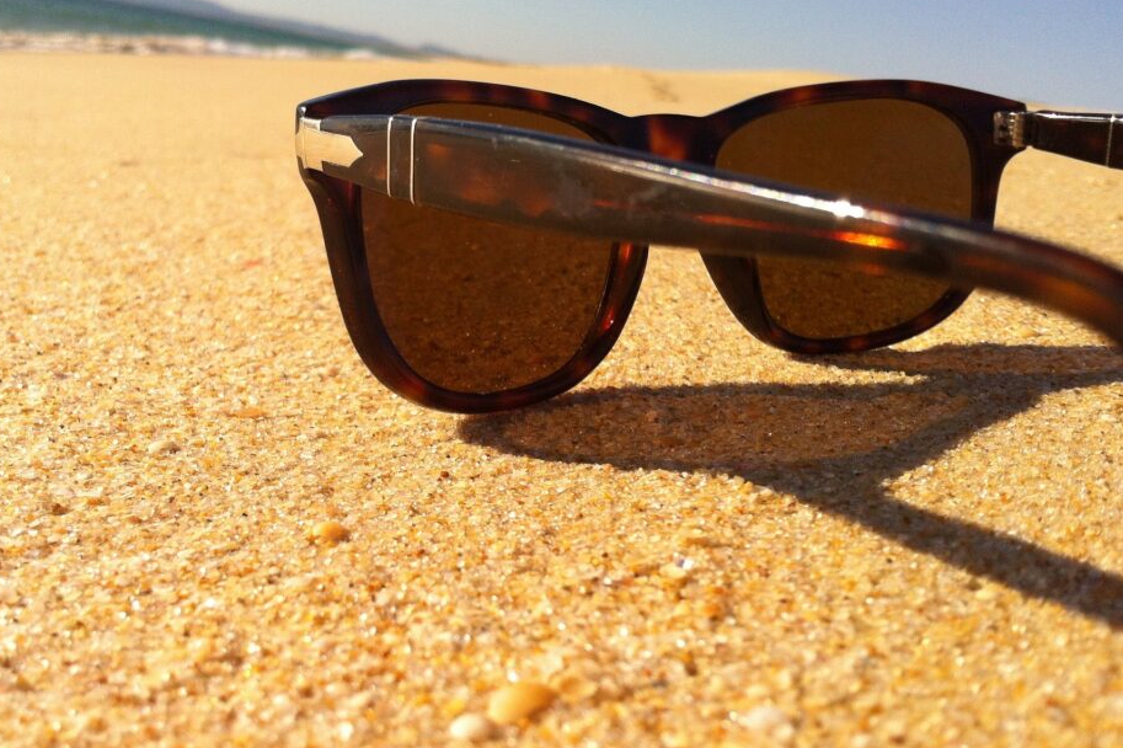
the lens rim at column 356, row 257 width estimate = 5.5 centimetres
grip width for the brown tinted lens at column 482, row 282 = 4.7 centimetres
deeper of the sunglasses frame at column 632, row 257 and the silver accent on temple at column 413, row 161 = the sunglasses frame
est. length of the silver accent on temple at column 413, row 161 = 1.1 centimetres
